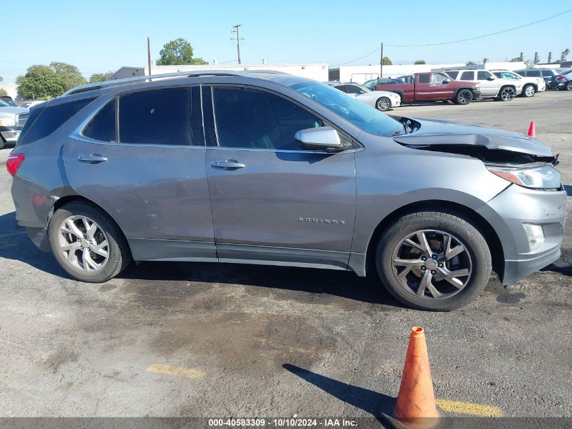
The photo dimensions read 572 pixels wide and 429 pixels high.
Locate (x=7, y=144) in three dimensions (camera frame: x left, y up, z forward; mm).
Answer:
(8570, 2169, 15258)

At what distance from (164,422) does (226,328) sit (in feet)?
3.51

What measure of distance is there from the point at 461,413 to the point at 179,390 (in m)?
1.64

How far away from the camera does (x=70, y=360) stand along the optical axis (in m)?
3.44

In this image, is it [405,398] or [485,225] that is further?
[485,225]

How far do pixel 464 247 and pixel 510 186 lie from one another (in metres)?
0.54

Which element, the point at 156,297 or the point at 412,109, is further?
the point at 412,109

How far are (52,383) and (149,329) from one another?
804 millimetres

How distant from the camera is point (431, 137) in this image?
3822 millimetres

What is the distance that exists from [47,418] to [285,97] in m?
2.75

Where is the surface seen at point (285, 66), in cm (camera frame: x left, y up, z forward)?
(7, 1601, 5350)

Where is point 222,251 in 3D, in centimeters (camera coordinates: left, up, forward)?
(54, -31, 421)

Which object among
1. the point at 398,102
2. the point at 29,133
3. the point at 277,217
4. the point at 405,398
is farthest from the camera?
the point at 398,102

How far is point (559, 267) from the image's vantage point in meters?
4.53

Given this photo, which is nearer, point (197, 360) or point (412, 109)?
point (197, 360)

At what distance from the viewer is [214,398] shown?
2947mm

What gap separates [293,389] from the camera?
9.79 feet

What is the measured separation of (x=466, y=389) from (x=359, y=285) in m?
1.59

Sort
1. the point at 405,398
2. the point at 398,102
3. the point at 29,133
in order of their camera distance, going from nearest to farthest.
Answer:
the point at 405,398 < the point at 29,133 < the point at 398,102

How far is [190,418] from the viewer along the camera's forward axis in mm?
2785

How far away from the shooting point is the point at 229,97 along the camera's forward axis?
412 centimetres

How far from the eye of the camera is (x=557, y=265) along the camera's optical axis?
4.58 metres

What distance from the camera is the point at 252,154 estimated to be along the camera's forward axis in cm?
393
